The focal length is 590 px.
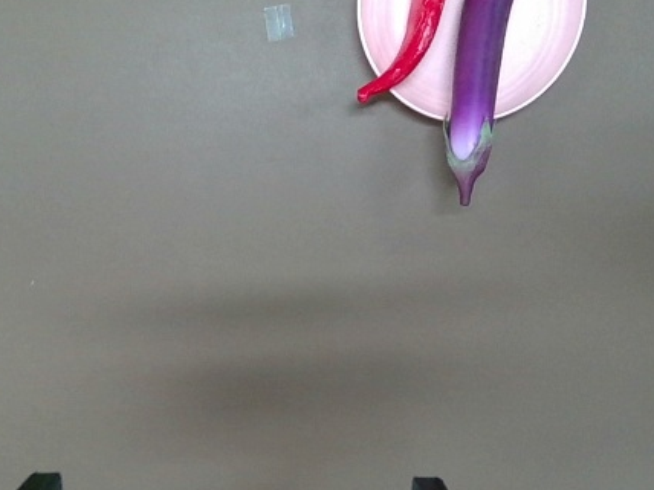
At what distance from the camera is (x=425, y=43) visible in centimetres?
52.8

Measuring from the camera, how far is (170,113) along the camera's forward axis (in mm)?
549

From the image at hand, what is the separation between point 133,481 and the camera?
598 mm

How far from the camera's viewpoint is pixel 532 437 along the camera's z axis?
1.998 ft

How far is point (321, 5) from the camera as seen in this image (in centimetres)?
54.5

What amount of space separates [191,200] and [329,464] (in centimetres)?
30.3

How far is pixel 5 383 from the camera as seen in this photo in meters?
0.578

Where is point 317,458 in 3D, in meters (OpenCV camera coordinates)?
(-0.010, 0.220, 0.603)

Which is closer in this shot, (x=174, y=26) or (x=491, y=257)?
(x=174, y=26)

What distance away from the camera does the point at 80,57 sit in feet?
1.763

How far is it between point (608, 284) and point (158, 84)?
47.0 centimetres

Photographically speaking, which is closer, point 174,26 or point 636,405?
point 174,26

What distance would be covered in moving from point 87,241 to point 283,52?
26.0 cm

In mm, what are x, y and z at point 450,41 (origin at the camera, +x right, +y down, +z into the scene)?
(110, -183, 550)

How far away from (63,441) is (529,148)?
0.549m

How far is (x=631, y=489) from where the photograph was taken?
62.1 cm

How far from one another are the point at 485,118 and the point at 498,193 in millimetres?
95

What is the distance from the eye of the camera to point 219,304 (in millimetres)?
577

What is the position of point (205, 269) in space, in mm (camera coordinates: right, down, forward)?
(-119, 24, 571)

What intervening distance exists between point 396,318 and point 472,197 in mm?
136

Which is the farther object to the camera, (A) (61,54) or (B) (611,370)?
(B) (611,370)
